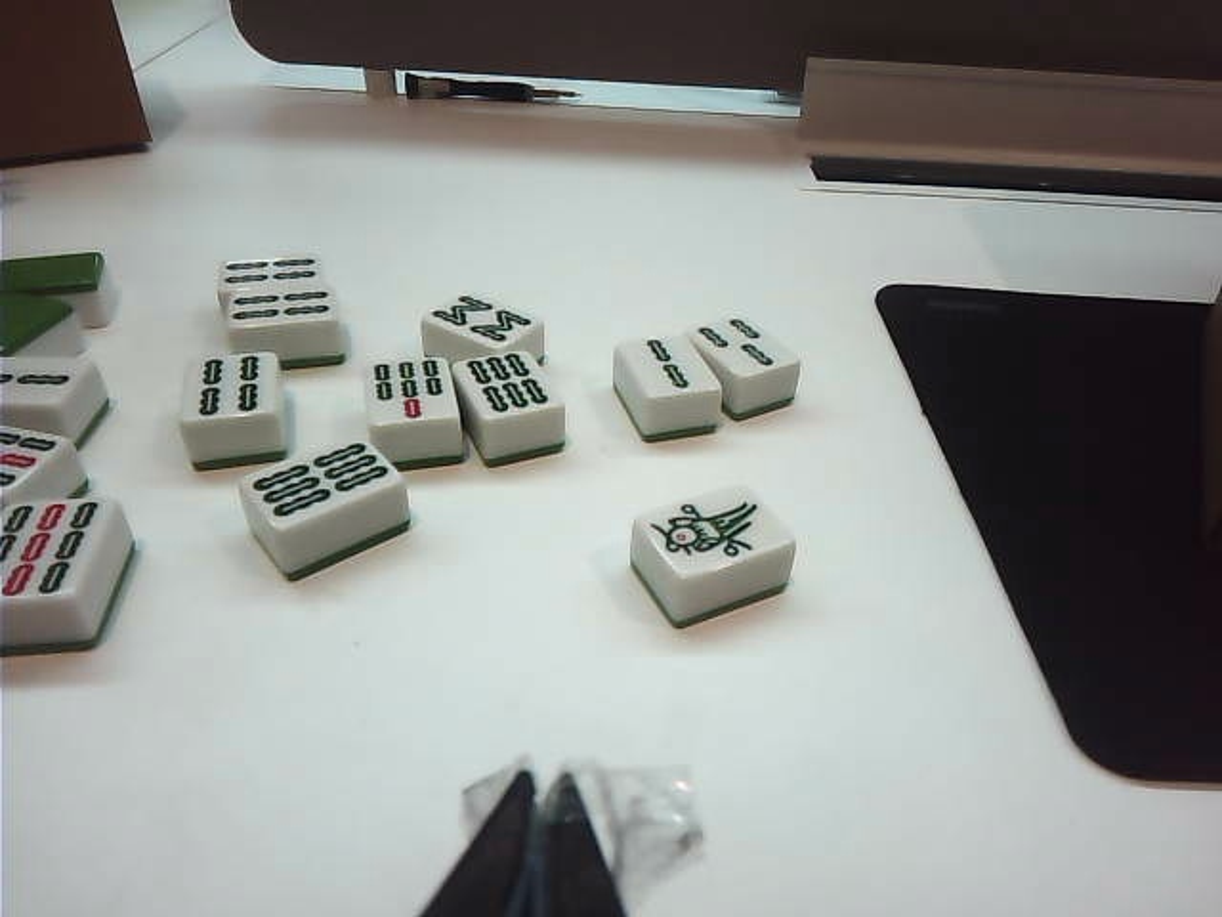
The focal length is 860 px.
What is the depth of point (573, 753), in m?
0.231
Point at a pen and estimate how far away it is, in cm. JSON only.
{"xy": [485, 86], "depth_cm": 68.9}
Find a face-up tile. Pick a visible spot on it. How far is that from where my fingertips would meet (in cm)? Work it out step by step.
Where the fingertips would meet: at (542, 808), depth ≈ 9.5 cm
Face-up tile: at (713, 553), depth ≈ 26.3 cm
Forward = object depth - fingertip depth = 26.3 - 9.5 = 16.8 cm
Right of the fingertips ≈ 3.5 cm
Down from the fingertips ≈ -1.0 cm
Distance = √(forward² + right² + down²) = √(16.8² + 3.5² + (-1.0)²) = 17.2 cm
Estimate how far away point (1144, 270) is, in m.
0.500
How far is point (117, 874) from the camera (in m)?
0.201
